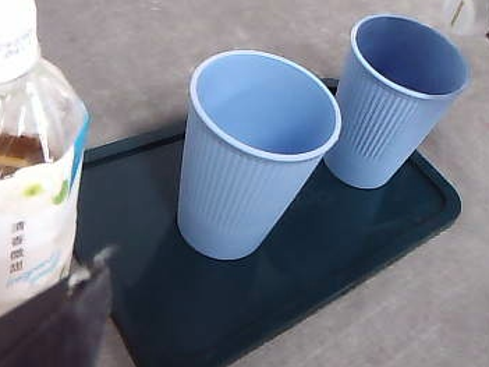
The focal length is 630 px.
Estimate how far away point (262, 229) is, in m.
0.374
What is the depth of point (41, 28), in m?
0.486
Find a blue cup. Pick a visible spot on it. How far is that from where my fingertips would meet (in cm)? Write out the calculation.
Where the fingertips would meet: pixel (321, 276), depth: about 12.3 cm
Blue cup: pixel (407, 73), depth: about 46.0 cm
Forward = object depth - fingertip depth = 46.0 - 12.3 = 33.7 cm
Right of the fingertips: about 6.5 cm
Down from the fingertips: about -6.7 cm
Straight-line distance = sqrt(forward^2 + right^2 + down^2) = sqrt(33.7^2 + 6.5^2 + (-6.7)^2) = 35.0 cm
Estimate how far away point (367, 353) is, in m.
0.380
